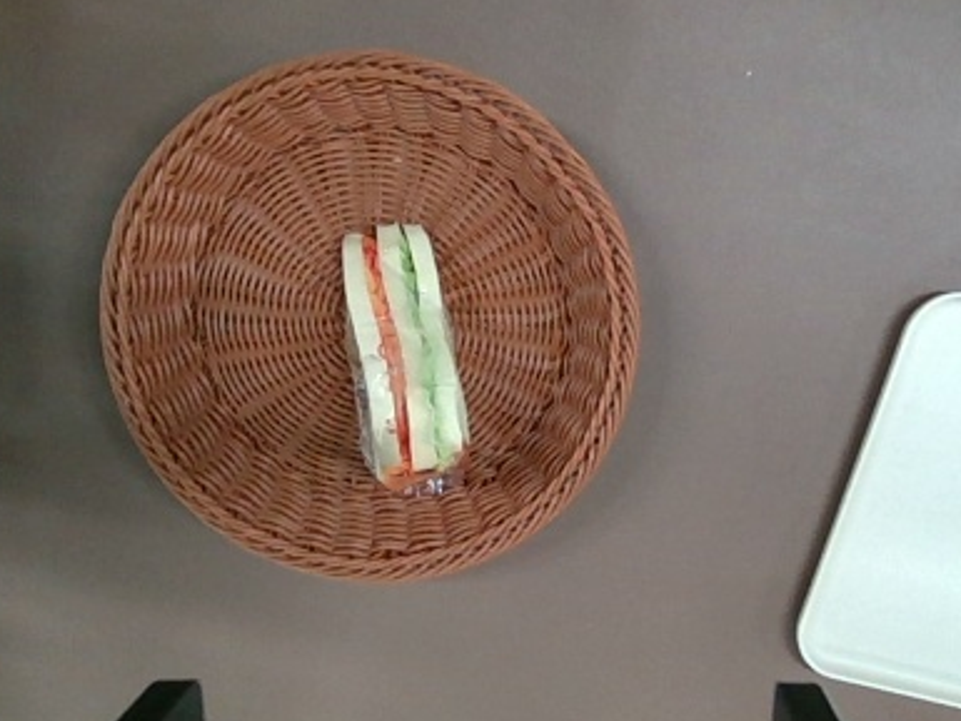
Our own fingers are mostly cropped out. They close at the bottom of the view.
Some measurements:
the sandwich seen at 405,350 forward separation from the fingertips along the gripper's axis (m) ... 0.343
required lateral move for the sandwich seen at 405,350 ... left
